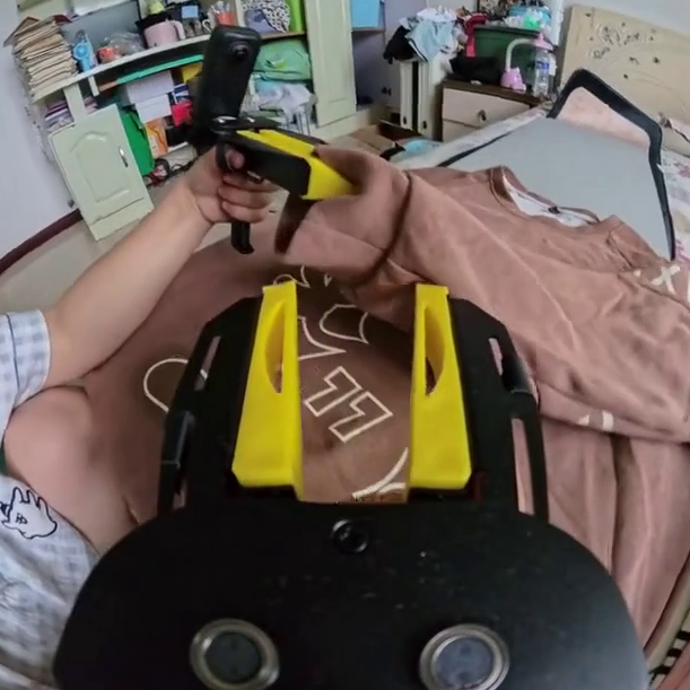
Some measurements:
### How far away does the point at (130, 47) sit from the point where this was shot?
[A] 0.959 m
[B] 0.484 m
[A] 0.959 m

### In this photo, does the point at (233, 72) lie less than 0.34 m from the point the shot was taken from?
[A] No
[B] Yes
[B] Yes

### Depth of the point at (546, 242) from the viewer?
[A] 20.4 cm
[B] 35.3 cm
[B] 35.3 cm

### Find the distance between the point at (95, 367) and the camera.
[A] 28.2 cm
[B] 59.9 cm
[A] 28.2 cm

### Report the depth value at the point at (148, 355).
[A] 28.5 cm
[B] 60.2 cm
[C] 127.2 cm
[A] 28.5 cm

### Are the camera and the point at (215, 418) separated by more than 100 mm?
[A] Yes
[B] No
[B] No

